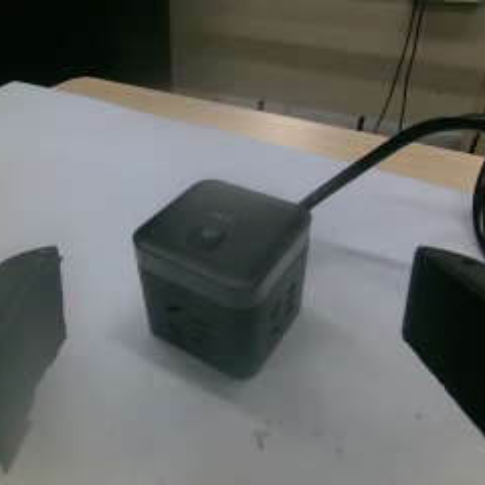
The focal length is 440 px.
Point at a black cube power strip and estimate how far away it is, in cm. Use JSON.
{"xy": [221, 243], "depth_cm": 17.2}
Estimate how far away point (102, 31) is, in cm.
91.0
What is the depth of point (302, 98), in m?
1.428
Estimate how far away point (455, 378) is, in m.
0.084
